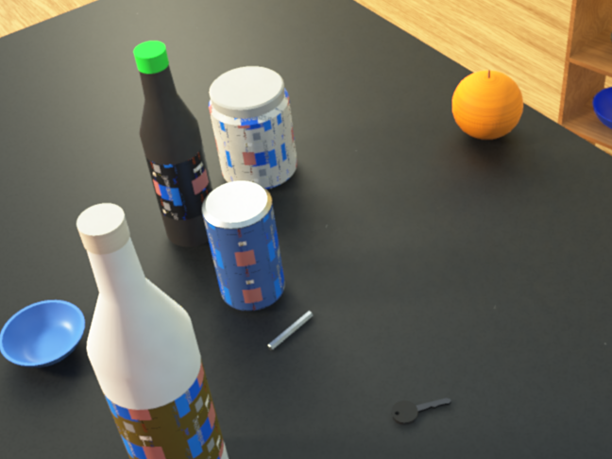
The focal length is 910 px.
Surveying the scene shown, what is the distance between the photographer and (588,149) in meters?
1.053

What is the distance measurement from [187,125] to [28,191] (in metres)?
0.289

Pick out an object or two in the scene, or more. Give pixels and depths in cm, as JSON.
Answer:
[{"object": "bowl", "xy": [42, 333], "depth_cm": 91.7}, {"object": "can", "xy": [245, 245], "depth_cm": 85.0}, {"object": "bottle", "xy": [172, 149], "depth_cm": 90.4}]

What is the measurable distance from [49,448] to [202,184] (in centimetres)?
30.2

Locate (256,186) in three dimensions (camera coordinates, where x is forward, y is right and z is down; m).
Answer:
(0.869, -0.047, -0.041)

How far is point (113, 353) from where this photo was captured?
627 mm

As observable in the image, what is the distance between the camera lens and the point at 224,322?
91.0 centimetres

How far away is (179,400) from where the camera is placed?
0.663 m

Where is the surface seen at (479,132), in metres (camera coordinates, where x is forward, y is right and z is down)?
(1.053, 0.202, -0.113)

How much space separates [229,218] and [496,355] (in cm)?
28.0

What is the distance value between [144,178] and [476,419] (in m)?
0.504

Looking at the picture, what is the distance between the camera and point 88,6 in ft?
4.638

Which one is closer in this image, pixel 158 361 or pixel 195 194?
pixel 158 361

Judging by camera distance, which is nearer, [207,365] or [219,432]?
[219,432]

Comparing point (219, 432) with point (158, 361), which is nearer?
point (158, 361)

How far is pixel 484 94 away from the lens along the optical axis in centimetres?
103.2

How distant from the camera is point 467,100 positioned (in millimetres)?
1041

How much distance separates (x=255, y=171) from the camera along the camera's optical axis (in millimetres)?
1026
